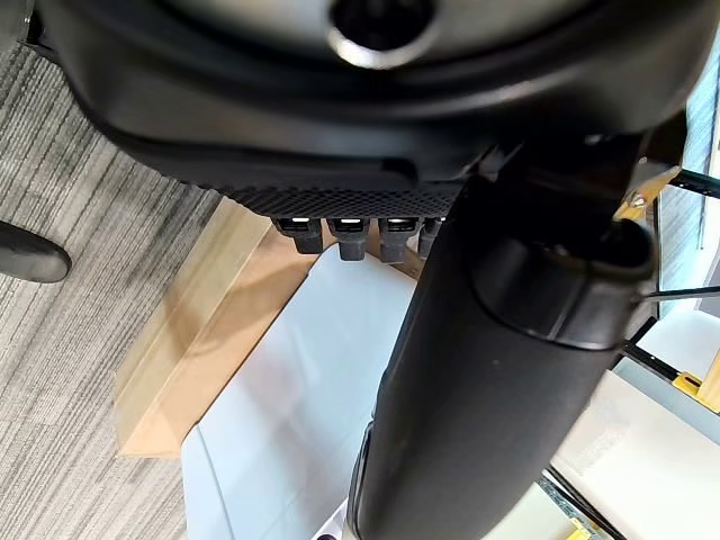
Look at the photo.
Depth difference? point column 54, row 359 vs. point column 72, row 196.
a: 2.4 cm
b: 4.7 cm
c: 9.0 cm

c: 9.0 cm

Depth of point column 135, row 176 from the viewer?
a: 47.4 cm
b: 31.4 cm

a: 47.4 cm

What distance is there between point column 180, row 260 and point column 54, row 359?
a: 25.1 cm
b: 36.6 cm

a: 25.1 cm

I want to know how far point column 180, row 260 is from the camera.
a: 8.0 cm
b: 15.3 cm
c: 55.6 cm
d: 29.2 cm

c: 55.6 cm

